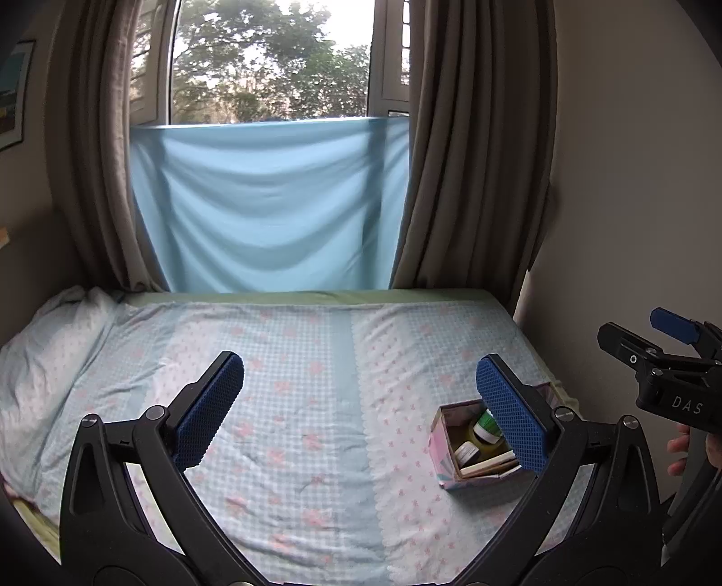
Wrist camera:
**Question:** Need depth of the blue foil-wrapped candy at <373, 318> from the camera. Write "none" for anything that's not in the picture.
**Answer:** none

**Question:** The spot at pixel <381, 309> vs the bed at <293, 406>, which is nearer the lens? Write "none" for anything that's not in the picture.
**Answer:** the bed at <293, 406>

